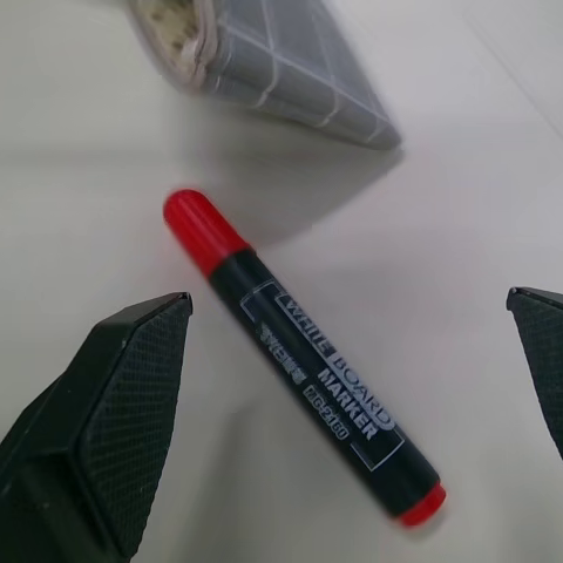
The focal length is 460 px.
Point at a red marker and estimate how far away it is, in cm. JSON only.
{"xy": [299, 392], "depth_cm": 13.2}
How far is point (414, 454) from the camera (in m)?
0.128
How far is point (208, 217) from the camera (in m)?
0.149
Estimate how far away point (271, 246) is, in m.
0.160
